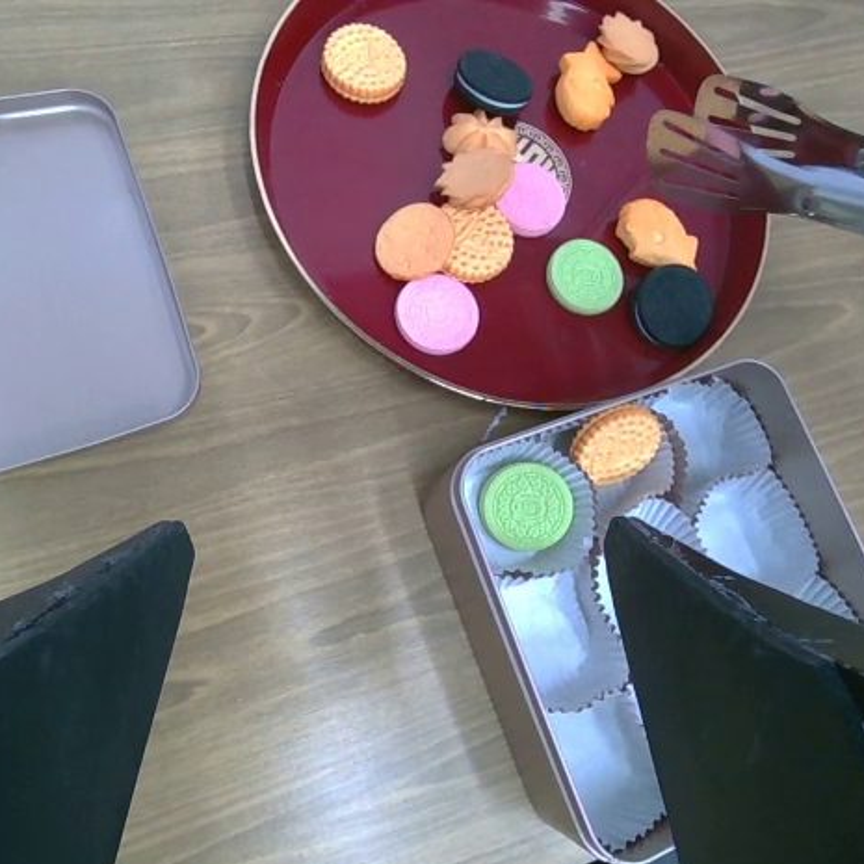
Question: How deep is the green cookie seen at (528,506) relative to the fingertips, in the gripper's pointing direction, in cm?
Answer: 12.3 centimetres from the fingertips.

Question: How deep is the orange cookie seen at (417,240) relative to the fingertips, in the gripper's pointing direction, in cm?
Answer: 24.5 centimetres from the fingertips.

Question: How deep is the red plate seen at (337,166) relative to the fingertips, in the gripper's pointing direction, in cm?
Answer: 29.1 centimetres from the fingertips.

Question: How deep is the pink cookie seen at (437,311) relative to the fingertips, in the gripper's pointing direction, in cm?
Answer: 21.6 centimetres from the fingertips.

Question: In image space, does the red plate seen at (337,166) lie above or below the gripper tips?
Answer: In the photo, the red plate seen at (337,166) is above the gripper tips.

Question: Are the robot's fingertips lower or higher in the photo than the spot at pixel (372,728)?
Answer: The robot's fingertips are higher in the photo.

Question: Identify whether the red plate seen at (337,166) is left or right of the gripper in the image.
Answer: Looks like left.

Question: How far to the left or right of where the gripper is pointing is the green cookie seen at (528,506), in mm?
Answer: Close to 63 millimetres right.

